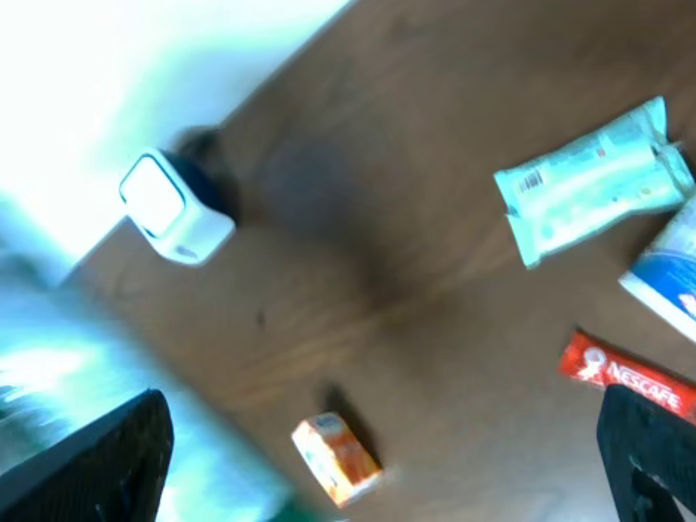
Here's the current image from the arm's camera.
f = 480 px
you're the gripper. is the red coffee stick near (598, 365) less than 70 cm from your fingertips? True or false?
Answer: true
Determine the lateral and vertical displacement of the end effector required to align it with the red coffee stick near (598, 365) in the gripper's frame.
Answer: 16.5 cm right, then 15.4 cm down
